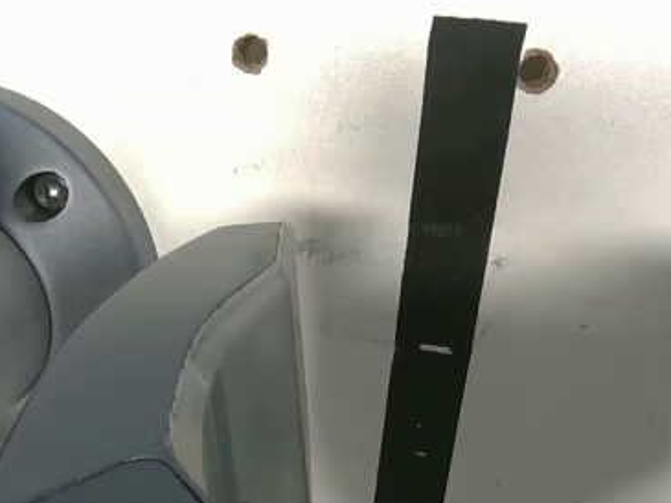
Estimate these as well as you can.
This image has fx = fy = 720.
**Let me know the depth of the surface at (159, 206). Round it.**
approx. 19 centimetres

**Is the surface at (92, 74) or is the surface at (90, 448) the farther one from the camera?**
the surface at (92, 74)

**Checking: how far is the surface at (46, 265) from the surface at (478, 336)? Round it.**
approx. 11 centimetres

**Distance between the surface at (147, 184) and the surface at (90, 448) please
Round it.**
approx. 12 centimetres

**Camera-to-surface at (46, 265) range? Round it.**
approx. 17 centimetres

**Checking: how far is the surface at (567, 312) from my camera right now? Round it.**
approx. 18 centimetres

